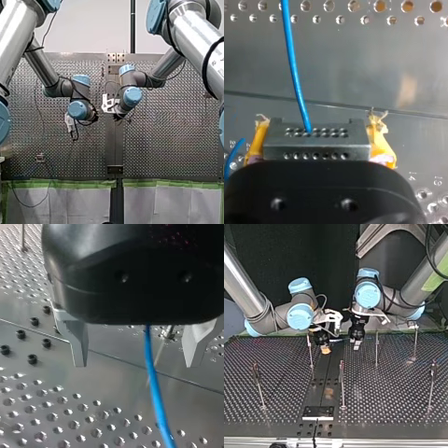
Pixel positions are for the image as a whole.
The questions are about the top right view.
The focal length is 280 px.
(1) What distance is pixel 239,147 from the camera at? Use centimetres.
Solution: about 28.4 cm
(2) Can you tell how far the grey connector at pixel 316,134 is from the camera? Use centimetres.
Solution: about 11.3 cm
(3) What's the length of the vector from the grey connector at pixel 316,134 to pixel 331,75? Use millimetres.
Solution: about 137 mm
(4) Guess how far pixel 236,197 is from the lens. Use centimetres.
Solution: about 7.3 cm
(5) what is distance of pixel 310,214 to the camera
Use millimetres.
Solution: about 69 mm
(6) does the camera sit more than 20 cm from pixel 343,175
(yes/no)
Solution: no
